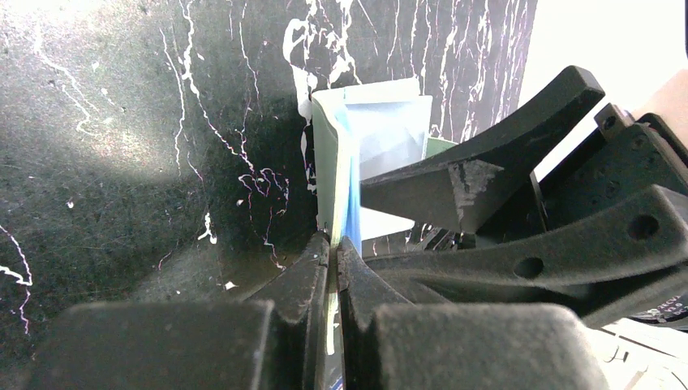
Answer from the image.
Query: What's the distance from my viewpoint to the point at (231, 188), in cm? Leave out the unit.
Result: 16.1
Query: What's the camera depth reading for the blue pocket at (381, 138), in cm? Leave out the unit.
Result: 22.5
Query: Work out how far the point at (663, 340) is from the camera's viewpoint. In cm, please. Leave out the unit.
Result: 60.5
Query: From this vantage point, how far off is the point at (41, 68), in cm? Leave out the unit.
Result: 9.7
